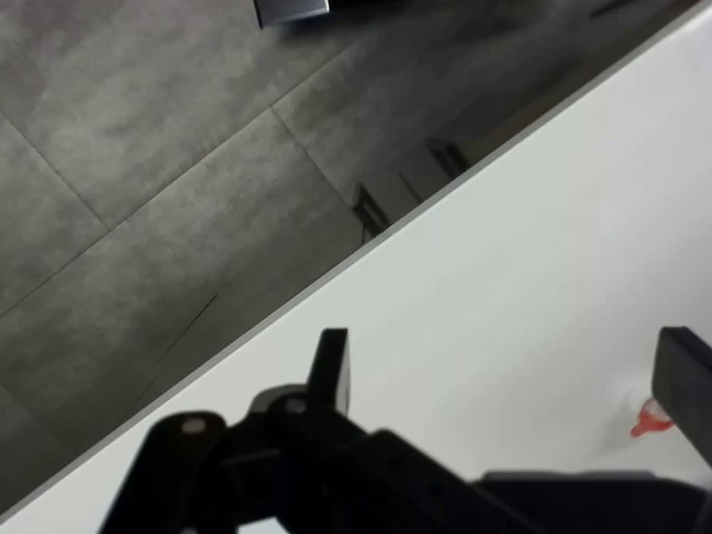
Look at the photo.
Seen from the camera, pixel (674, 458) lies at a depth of 48 cm.
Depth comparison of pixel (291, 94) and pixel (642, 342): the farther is pixel (291, 94).
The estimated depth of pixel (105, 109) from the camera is 125 cm.
